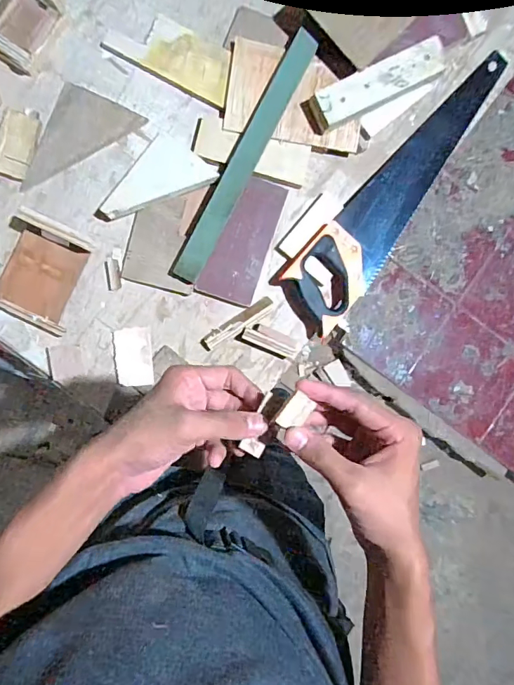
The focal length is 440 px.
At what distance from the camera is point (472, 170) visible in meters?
1.339

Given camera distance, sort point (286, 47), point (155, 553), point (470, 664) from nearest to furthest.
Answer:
point (155, 553) → point (286, 47) → point (470, 664)

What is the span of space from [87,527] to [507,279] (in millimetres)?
1376

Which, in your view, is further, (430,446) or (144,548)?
(430,446)

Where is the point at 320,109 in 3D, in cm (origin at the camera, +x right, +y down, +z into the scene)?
(9.3, -34.1, 64.1)

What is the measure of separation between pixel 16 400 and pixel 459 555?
153.4 cm

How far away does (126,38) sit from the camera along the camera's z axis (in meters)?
0.673

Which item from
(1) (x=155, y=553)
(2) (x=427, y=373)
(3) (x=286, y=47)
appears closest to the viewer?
(1) (x=155, y=553)

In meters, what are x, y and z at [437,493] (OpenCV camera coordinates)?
(0.586, 0.490, 1.428)

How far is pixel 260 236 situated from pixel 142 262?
188 mm

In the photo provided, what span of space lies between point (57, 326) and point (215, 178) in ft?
1.083

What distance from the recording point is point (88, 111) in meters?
0.674

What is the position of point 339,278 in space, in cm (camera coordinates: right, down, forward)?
(12.8, -10.0, 68.2)

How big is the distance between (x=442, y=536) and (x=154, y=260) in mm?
1334

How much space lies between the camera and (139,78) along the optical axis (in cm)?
67.5

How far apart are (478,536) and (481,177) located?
45.63 inches

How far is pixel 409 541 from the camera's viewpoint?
1.016ft

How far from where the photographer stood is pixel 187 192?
67.6 centimetres

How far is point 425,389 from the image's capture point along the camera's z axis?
1.321m

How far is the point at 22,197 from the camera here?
2.177ft

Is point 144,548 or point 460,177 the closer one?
point 144,548

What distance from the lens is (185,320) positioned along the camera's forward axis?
69.2 cm

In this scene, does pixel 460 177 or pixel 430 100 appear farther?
pixel 460 177
